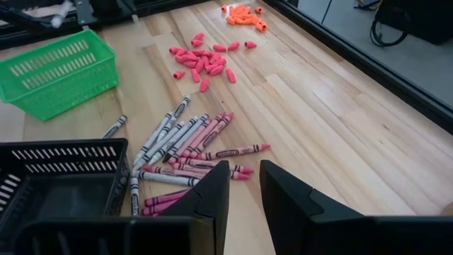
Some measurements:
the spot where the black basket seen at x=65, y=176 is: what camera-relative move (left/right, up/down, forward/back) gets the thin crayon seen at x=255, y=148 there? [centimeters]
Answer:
23.3 left, 3.3 down, 1.5 back
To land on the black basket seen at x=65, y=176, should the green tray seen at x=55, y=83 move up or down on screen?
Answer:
down
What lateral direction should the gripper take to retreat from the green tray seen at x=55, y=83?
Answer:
right
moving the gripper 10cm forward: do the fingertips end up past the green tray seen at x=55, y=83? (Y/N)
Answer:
N
